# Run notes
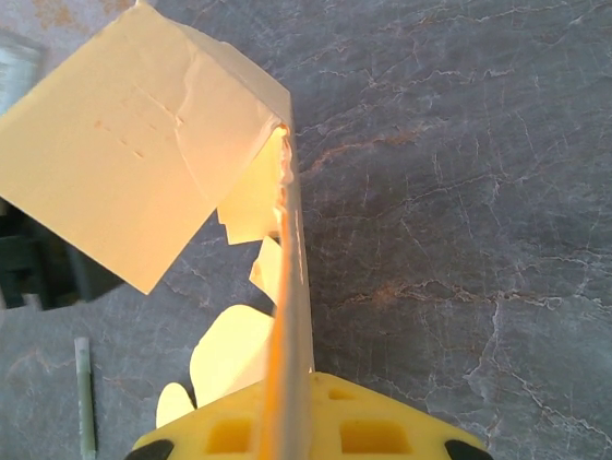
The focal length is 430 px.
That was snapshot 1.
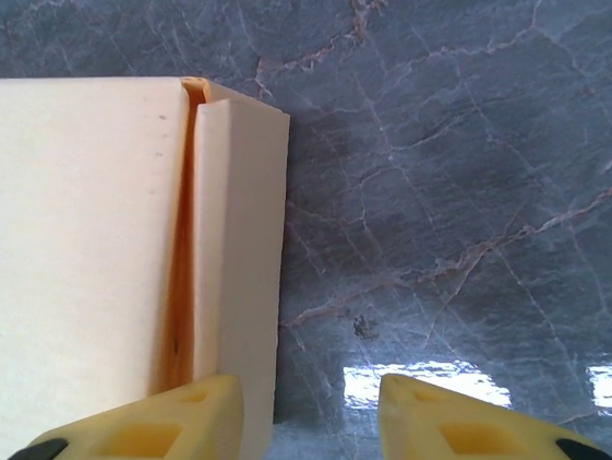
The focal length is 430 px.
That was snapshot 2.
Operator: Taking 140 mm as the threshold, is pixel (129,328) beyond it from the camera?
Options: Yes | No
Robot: No
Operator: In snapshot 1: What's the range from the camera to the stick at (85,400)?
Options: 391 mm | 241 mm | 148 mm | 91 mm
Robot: 391 mm
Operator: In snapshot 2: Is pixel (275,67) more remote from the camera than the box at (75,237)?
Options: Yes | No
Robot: Yes
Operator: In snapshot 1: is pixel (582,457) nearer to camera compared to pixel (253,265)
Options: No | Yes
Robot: Yes
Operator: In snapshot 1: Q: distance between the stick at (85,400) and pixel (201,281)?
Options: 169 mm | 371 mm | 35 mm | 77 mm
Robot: 169 mm
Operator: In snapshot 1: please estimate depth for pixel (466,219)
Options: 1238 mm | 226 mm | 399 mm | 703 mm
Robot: 226 mm
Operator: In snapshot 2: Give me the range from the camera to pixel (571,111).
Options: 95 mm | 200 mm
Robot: 95 mm
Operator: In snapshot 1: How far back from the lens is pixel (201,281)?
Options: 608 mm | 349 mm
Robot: 349 mm
